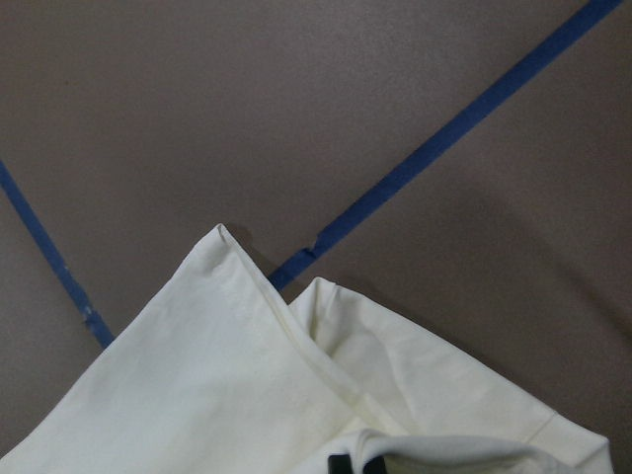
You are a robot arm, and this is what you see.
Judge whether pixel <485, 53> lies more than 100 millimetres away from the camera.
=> Yes
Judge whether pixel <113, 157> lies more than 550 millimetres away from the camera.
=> No
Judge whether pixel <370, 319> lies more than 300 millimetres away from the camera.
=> No
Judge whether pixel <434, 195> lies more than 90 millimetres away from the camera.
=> Yes
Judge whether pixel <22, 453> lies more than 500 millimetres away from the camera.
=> No
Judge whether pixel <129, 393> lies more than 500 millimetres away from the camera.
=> No
